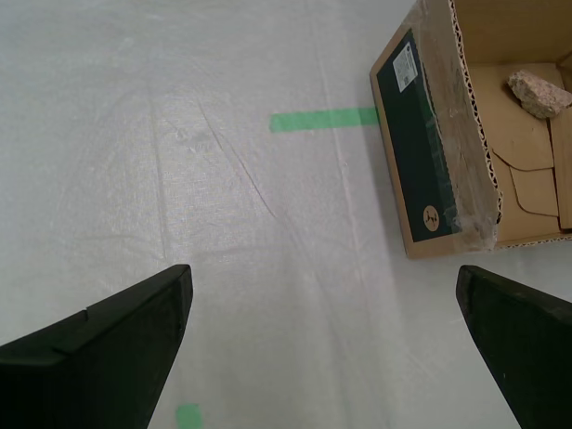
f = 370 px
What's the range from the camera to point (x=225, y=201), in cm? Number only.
32.6
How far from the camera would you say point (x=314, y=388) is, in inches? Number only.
12.2
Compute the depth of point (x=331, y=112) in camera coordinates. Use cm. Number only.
36.5
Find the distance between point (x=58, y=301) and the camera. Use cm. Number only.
28.6
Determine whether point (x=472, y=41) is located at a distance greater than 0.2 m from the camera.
Yes.
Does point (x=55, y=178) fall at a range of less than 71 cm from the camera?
Yes.
